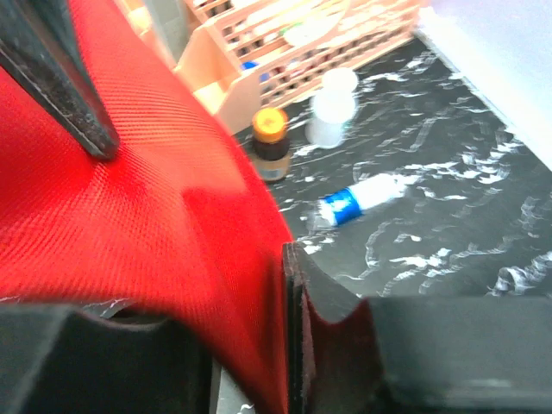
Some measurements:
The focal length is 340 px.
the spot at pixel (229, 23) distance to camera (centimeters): 38
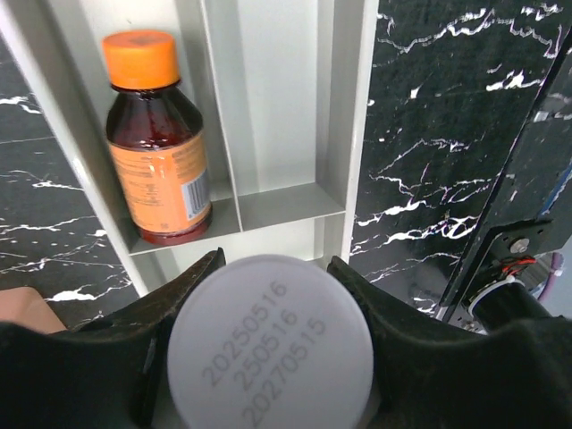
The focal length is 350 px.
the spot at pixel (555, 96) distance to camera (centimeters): 25
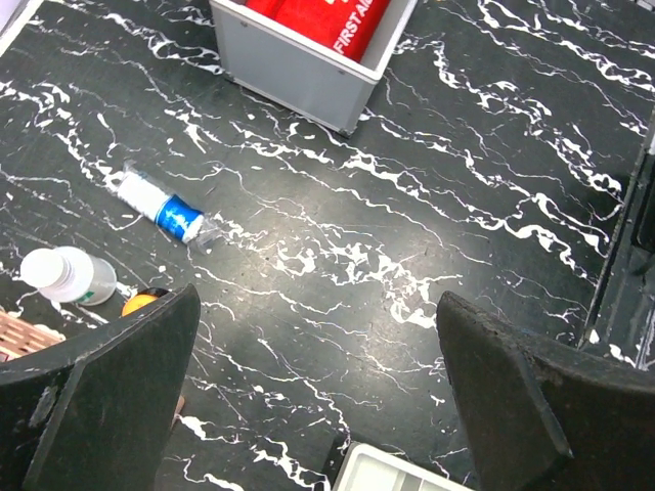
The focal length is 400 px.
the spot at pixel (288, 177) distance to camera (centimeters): 44
